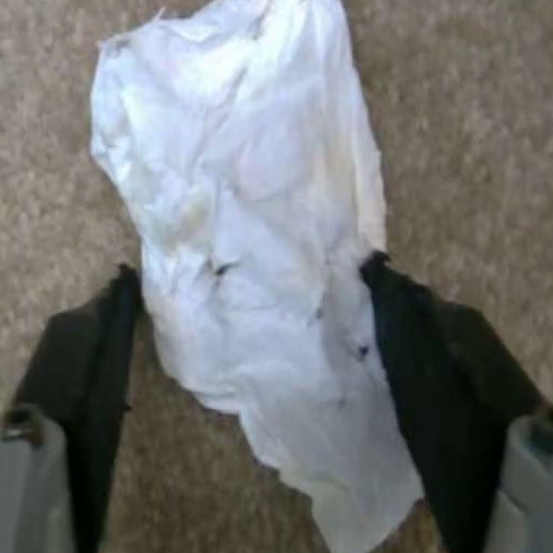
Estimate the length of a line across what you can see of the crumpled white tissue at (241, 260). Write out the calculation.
Physical span ≈ 5.7 cm
Edge pixels: (140, 279), (386, 235)
Span in pixels = sqrt((386 - 140)^2 + (279 - 235)^2) = 250 px
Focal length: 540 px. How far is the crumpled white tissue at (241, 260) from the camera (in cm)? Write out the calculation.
Depth = focal length * physical span / span in pixels = 540 * 5.7 / 250 = 12.3 cm
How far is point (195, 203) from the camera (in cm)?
11.4
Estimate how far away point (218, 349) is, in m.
0.113
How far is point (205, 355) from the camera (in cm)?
11.3
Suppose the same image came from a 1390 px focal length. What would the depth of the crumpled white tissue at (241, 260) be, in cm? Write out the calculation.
Depth = focal length * physical span / span in pixels = 1390 * 5.7 / 250 = 31.7 cm
